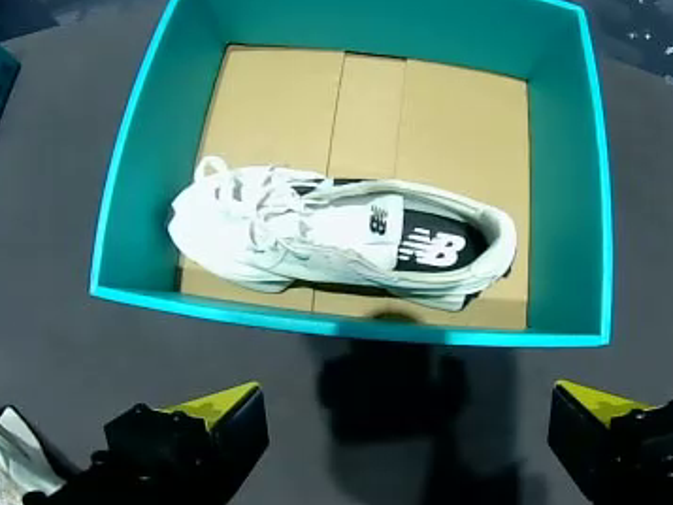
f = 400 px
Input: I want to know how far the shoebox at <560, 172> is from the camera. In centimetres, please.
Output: 31.0
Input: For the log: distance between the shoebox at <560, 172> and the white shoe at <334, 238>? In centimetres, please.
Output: 20.9
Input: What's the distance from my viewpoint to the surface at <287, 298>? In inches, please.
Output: 14.8
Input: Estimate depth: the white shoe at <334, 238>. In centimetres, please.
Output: 28.3
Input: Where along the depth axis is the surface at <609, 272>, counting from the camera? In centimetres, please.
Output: 23.3
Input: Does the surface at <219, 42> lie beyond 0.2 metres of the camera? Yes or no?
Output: Yes
